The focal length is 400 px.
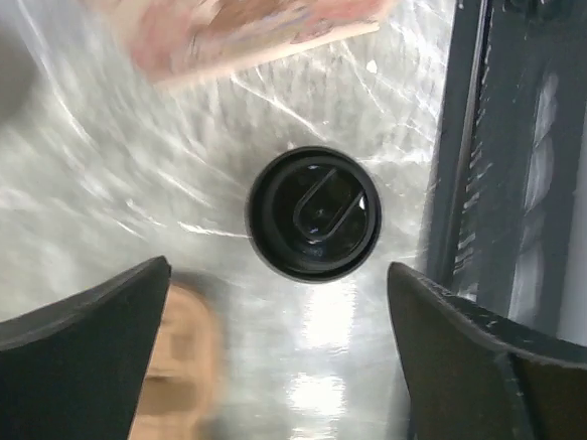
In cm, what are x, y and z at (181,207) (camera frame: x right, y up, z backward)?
(-9.5, 1.0, -33.4)

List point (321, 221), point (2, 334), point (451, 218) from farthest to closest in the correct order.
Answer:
point (451, 218)
point (321, 221)
point (2, 334)

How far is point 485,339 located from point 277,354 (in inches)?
11.10

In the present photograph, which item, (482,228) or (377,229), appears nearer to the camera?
(377,229)

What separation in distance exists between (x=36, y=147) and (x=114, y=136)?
0.062 meters

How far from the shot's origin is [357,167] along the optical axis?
247mm

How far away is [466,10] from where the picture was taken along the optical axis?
0.382m

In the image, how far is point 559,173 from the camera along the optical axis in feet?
1.257

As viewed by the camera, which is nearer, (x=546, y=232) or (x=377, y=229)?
(x=377, y=229)

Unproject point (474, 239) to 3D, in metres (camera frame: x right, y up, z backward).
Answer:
(0.171, -0.018, -0.370)

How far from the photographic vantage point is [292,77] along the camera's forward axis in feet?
1.155

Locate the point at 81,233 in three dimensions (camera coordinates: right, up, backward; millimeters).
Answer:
(-175, -11, -321)

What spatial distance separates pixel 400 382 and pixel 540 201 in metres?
0.219

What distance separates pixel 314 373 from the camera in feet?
1.130

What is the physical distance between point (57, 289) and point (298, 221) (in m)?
0.216

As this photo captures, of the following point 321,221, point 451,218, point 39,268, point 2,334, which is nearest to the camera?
point 2,334

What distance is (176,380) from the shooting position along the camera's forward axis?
295mm

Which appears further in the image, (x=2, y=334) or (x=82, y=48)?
(x=82, y=48)

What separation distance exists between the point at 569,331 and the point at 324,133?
306 mm

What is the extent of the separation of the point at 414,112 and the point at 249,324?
0.244 metres

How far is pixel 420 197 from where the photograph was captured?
0.365 meters

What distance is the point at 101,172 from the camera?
32.6 centimetres

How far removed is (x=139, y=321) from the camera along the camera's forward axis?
0.404ft
